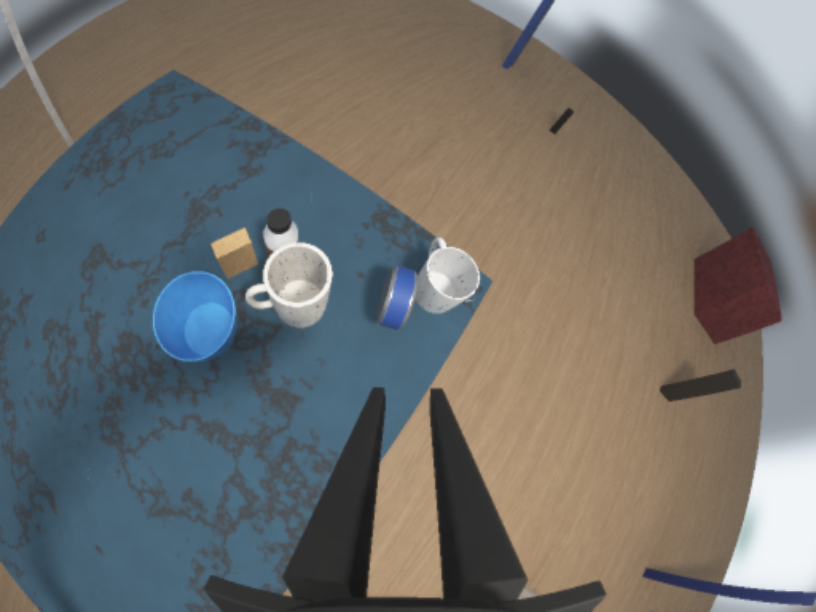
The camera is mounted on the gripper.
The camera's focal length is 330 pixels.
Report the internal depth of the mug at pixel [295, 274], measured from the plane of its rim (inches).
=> 3.9
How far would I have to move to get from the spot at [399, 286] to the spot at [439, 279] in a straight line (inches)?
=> 5.2
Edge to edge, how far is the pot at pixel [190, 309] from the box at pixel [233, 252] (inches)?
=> 0.9
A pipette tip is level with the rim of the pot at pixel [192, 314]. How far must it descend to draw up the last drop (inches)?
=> 2.8
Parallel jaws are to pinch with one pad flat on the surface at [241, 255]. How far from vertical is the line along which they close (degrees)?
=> 89
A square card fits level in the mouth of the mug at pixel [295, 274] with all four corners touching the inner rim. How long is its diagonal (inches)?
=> 2.8
